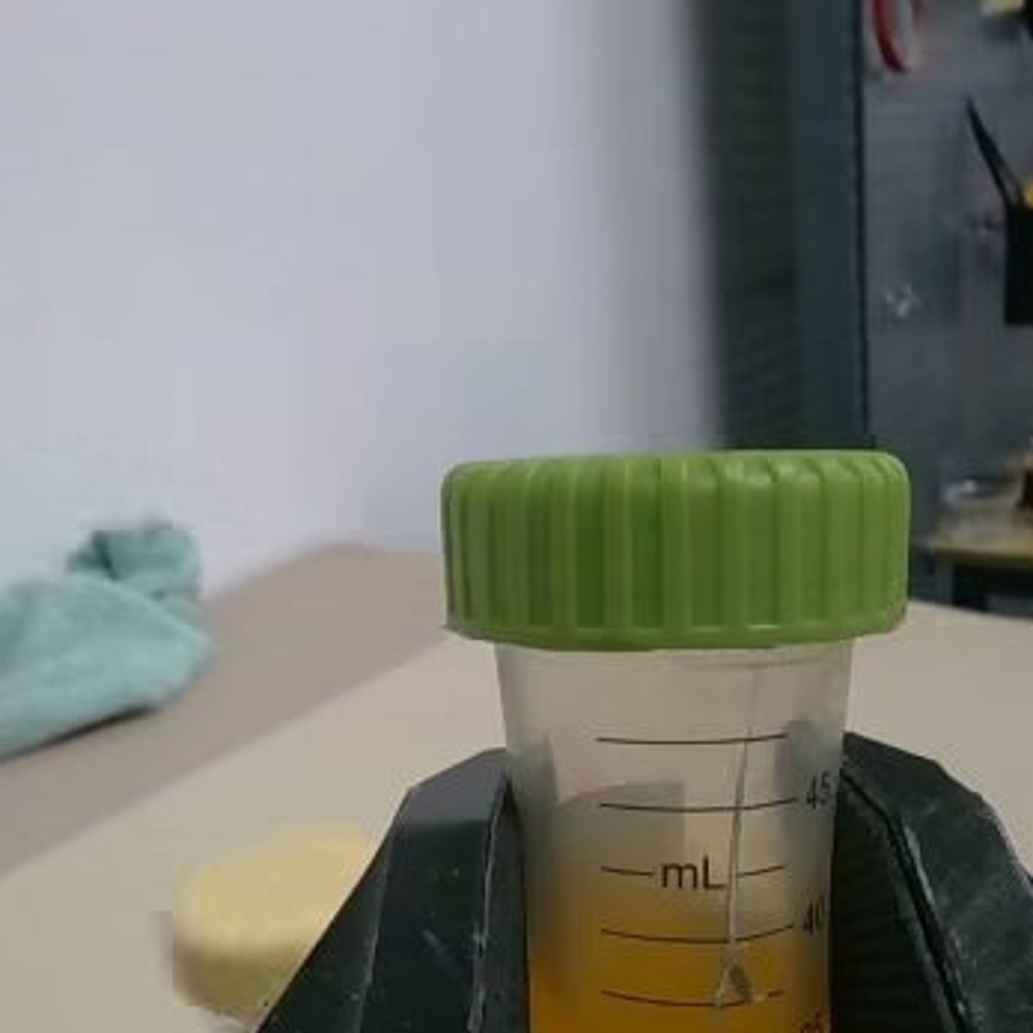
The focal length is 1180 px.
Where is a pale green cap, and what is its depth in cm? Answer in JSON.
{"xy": [590, 552], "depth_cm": 7.1}
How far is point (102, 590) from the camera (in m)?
0.59
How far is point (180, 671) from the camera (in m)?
0.58
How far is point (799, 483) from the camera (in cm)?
7.1
